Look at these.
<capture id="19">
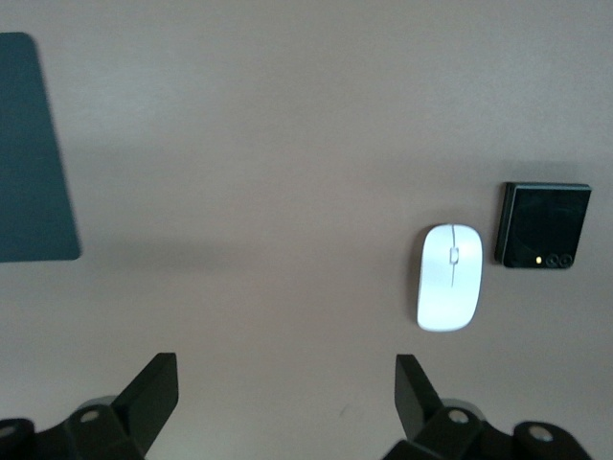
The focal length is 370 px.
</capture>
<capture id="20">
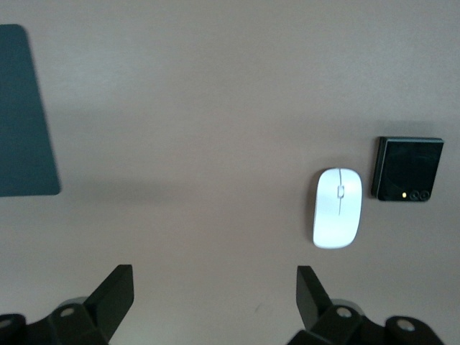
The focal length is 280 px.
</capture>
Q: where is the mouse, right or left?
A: right
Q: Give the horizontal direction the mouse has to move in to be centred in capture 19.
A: left
